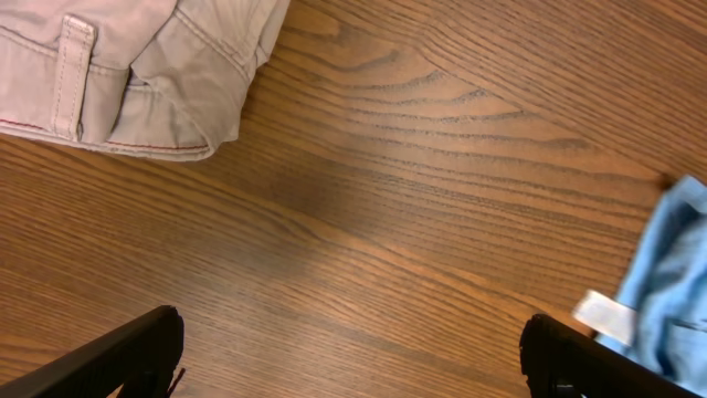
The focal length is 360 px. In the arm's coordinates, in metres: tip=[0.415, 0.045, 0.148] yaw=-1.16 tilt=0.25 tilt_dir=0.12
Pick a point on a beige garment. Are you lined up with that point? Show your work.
Beige garment: at (128, 71)
Where the gripper would land: (337, 201)
Error right in the picture ≈ -0.099 m
Error up in the picture ≈ 0.075 m
Picture right, in the arm's axes = (cos(yaw), sin(yaw)) = (cos(-1.16), sin(-1.16)) = (0.399, -0.917)
Picture up, in the arm's axes = (-sin(yaw), cos(yaw)) = (0.917, 0.399)
Move = error right × picture right + error up × picture up = -0.099 × (0.399, -0.917) + 0.075 × (0.917, 0.399) = (0.029, 0.121) m
New position = tip + move = (0.415, 0.045) + (0.029, 0.121) = (0.444, 0.166) m
Length of the move = √(0.029² + 0.121²) = 0.124 m
Lined up (within 0.02 m)? 0.124 ≥ 0.02, so no
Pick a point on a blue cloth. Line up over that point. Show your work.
Blue cloth: at (664, 287)
Where the gripper would land: (337, 201)
Error right in the picture ≈ 0.251 m
Error up in the picture ≈ -0.068 m
Picture right, in the arm's axes = (cos(yaw), sin(yaw)) = (cos(-1.16), sin(-1.16)) = (0.399, -0.917)
Picture up, in the arm's axes = (-sin(yaw), cos(yaw)) = (0.917, 0.399)
Move = error right × picture right + error up × picture up = 0.251 × (0.399, -0.917) + (-0.068) × (0.917, 0.399) = (0.038, -0.257) m
New position = tip + move = (0.415, 0.045) + (0.038, -0.257) = (0.453, -0.212) m
Length of the move = √(0.038² + (-0.257)²) = 0.260 m
Lined up before moving (within 0.02 m)? 0.260 ≥ 0.02, so no
